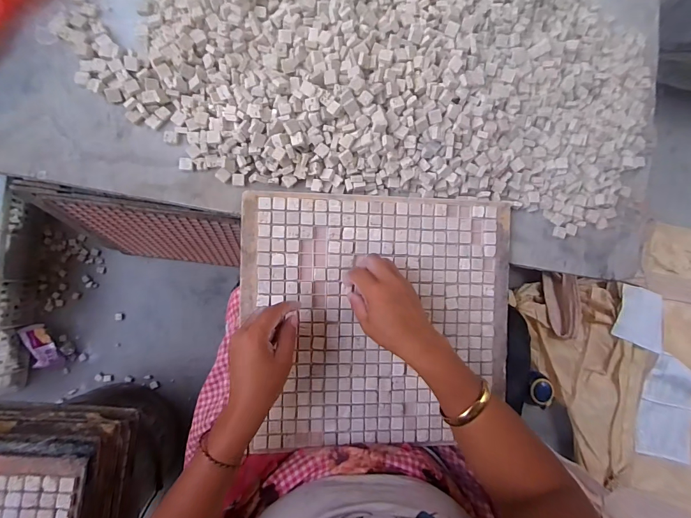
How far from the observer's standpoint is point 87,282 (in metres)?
0.892

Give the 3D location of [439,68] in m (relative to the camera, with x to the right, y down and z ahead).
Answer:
(0.117, -0.238, 0.452)

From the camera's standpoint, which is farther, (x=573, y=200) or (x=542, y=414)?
(x=542, y=414)

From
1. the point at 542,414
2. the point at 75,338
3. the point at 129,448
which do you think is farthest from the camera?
the point at 542,414

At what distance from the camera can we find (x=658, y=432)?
101.1cm

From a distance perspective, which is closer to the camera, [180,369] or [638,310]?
[180,369]

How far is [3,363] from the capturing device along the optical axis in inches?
30.08

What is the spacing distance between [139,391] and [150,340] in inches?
4.76

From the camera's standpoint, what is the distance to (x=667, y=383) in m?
1.028

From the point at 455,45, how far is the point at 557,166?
0.215 meters

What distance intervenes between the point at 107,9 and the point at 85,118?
15.1 cm

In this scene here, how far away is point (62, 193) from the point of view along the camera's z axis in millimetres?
591

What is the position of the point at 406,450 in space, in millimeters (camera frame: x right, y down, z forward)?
(75, 236, 445)

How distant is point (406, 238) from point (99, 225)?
616 millimetres

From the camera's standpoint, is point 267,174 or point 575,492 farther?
point 267,174

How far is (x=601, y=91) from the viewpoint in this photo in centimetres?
53.3

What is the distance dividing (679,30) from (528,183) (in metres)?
0.826

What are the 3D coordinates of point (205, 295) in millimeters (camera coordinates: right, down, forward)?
(-361, 93, 931)

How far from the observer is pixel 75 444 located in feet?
1.403

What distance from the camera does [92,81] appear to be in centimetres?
45.4

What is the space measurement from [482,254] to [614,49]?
1.290 ft

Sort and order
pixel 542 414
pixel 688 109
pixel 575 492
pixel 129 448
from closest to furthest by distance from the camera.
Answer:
pixel 575 492 < pixel 129 448 < pixel 542 414 < pixel 688 109

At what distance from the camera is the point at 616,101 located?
0.532 m
